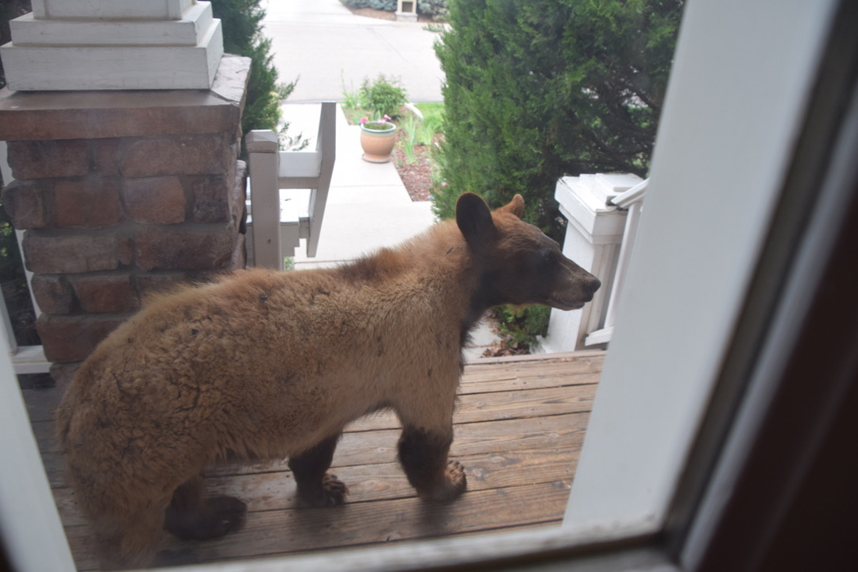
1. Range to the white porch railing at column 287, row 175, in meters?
2.56 metres.
